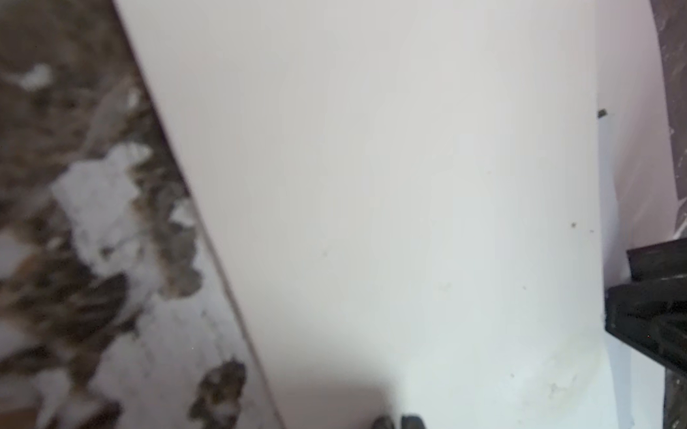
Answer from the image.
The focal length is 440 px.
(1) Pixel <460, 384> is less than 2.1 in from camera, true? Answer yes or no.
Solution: No.
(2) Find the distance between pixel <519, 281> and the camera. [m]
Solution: Approximately 0.113 m.
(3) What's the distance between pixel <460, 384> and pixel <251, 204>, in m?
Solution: My estimate is 0.070 m.
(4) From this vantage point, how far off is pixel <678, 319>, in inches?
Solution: I'd say 4.7 in.
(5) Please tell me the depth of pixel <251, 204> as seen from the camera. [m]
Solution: Pixel <251, 204> sits about 0.073 m away.
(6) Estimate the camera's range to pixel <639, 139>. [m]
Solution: Looks like 0.137 m.
